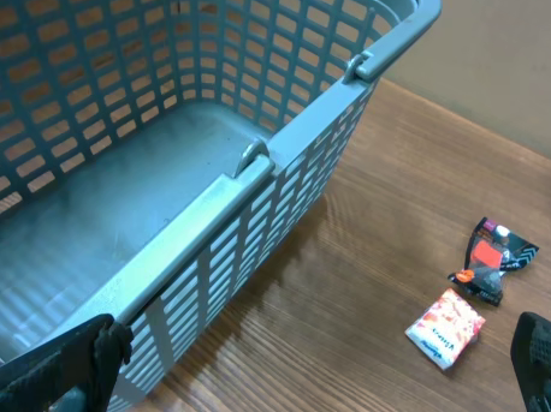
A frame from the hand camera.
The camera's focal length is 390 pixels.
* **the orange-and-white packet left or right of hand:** Right.
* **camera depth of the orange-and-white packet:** 40.7 cm.
